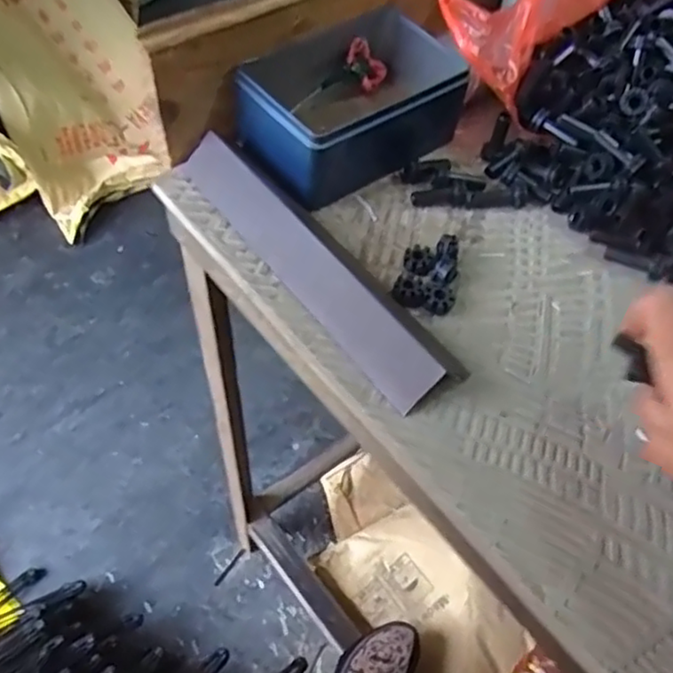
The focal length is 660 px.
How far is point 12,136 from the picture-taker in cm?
149.0

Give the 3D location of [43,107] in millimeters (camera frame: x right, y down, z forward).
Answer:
(-688, -536, 1554)

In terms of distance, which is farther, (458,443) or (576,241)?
(576,241)

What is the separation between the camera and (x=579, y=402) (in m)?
0.384

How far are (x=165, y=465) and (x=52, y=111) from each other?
3.078ft

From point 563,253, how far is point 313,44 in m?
0.235

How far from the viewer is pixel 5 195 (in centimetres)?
153.9

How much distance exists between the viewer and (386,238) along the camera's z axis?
451 mm

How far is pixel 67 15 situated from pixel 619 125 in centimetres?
170.6

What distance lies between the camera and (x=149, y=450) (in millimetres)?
1228

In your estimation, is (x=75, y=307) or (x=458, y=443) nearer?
(x=458, y=443)

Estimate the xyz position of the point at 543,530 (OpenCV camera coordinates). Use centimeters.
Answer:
(10.4, 9.8, 33.3)

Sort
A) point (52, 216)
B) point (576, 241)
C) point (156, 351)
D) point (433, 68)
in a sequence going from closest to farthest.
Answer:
point (576, 241)
point (433, 68)
point (156, 351)
point (52, 216)

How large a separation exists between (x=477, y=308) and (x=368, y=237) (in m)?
0.089

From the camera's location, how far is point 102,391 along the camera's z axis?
132.8cm

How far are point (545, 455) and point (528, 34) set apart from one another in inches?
13.00

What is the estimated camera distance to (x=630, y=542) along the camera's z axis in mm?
335

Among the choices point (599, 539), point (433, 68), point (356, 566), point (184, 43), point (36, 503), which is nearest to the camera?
point (599, 539)

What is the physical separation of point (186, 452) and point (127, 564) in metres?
0.219

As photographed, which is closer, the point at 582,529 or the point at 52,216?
the point at 582,529

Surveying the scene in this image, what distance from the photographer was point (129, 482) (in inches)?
47.22

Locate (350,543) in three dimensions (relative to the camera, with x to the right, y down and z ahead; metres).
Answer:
(0.021, 0.324, 1.035)

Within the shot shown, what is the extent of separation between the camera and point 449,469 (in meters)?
0.351
